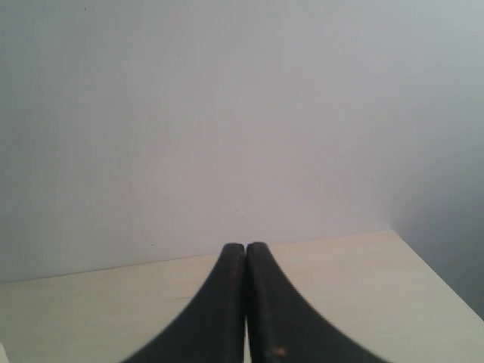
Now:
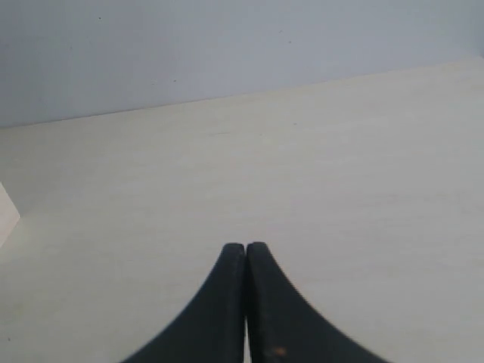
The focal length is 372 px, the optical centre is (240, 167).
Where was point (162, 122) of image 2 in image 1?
[140, 284]
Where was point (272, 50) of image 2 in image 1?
[231, 224]
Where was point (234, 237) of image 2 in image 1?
out of view
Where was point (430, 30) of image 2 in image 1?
[350, 212]
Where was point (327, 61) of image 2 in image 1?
[274, 232]
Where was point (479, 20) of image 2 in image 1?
[385, 205]
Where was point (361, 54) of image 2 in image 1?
[300, 228]
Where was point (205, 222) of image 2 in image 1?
out of view
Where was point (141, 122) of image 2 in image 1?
[122, 283]
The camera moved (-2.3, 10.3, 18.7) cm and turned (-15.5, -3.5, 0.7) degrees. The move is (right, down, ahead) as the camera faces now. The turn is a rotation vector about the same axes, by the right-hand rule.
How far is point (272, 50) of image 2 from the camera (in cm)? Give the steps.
Match in image 1: (231, 224)
Lens distortion: small
With the camera's turn undone = (231, 224) rotated by (15.5, 3.5, -0.7) degrees = (254, 123)
Disparity in y = 123 - 50 = 73 px
Pixels from centre = 123 - 167 = -44 px
Depth = (focal length · move down - pixels from centre · move ahead) / disparity = (372 · 10.3 - (-44) · 18.7) / 73 = (3831.6 - (-822.8)) / 73 = 4654.4 / 73 = 63.8 cm
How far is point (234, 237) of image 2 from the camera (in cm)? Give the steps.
Match in image 1: out of view, so can't triangulate
Estimated depth ≈ 38.4 cm
